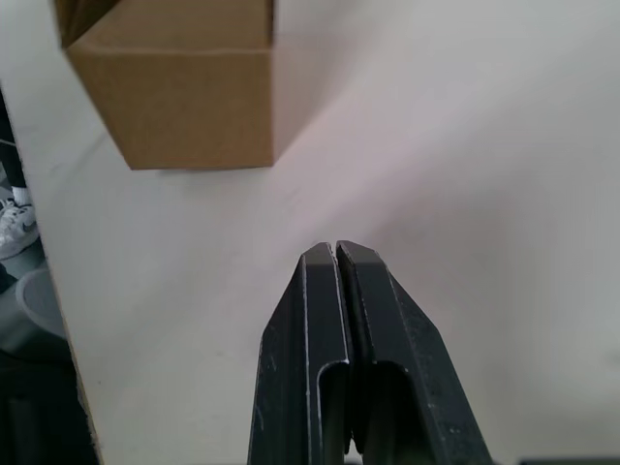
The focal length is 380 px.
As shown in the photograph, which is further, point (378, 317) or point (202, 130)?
point (202, 130)

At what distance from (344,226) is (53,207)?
0.169 m

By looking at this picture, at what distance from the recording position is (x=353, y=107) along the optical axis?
0.180 meters

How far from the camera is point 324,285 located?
0.236 ft

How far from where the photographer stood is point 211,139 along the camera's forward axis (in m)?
0.160

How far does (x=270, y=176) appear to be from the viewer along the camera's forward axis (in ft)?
0.575

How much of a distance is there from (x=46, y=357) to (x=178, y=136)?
284 mm

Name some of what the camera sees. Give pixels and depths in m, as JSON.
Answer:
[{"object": "box", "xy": [180, 91], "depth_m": 0.135}]

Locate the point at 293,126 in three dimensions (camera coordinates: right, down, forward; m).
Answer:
(-0.006, -0.050, 0.185)

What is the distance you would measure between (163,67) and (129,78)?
0.013 metres

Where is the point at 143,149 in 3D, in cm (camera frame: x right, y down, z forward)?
(-6.9, -3.4, 16.2)

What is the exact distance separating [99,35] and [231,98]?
0.046 meters

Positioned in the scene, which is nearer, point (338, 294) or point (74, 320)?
point (338, 294)

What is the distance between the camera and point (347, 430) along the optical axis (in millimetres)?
65

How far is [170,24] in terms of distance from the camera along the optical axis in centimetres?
12.5

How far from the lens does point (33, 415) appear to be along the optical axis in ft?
0.830

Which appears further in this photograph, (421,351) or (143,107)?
(143,107)

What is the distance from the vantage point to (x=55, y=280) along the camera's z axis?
0.620 feet
